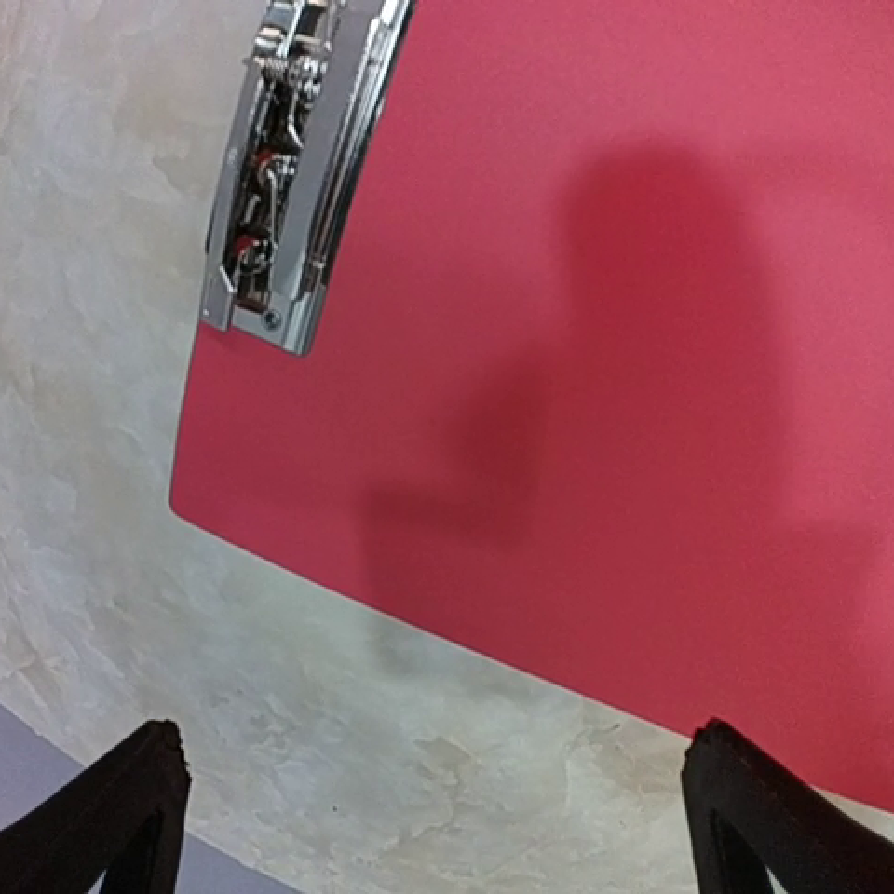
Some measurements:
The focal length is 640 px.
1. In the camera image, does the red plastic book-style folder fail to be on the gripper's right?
no
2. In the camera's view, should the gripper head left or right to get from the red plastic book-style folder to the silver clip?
left
